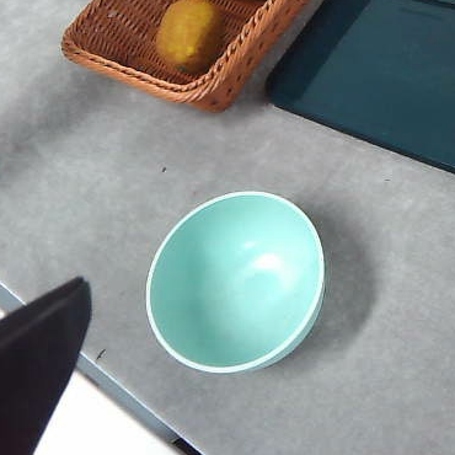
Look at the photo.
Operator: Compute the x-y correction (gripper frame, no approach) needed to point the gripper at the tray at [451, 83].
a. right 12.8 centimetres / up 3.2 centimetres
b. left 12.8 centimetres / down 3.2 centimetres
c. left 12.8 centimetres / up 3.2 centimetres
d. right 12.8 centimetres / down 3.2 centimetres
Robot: d.
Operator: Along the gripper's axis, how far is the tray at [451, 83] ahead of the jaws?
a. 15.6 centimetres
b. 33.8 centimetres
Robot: b.
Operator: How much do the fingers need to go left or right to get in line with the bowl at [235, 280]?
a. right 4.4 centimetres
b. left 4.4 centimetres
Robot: b.
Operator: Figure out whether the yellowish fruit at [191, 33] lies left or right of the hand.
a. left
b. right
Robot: a.
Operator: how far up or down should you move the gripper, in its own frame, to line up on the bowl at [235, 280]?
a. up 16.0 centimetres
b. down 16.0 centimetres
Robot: b.
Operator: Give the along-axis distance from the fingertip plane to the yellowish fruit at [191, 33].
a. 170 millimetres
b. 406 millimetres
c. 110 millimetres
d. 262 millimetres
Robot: b.
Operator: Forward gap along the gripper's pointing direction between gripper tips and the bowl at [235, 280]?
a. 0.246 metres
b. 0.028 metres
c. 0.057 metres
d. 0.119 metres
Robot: a.
